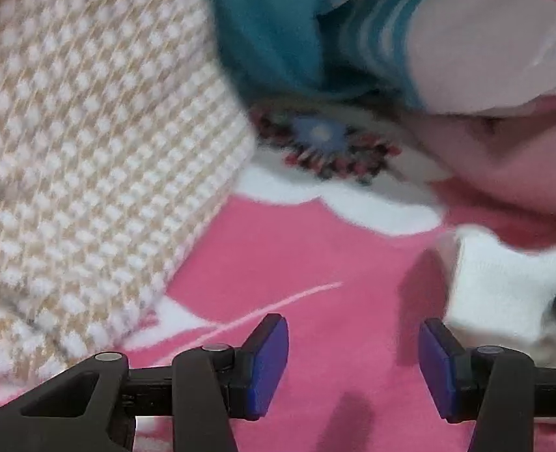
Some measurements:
Q1. What's the distance between the spot at (485, 165) and the bedsheet at (325, 279)? Reply in plain English.
A1. roughly 15.9 cm

Q2. What's the distance between the beige checked blanket at (12, 78) and the spot at (75, 321)? Reply in plain English.
A2. roughly 10.0 cm

Q3. What's the distance between the spot at (225, 312) and the spot at (392, 115)? Reply in plain English.
A3. roughly 26.7 cm

Q4. What's the distance between the spot at (394, 58) and the spot at (436, 167)? Reply in plain English.
A4. roughly 10.7 cm

Q5. In this picture, how far from the camera is the bedsheet at (325, 279)? Reply in plain English.
A5. Approximately 23.4 cm.

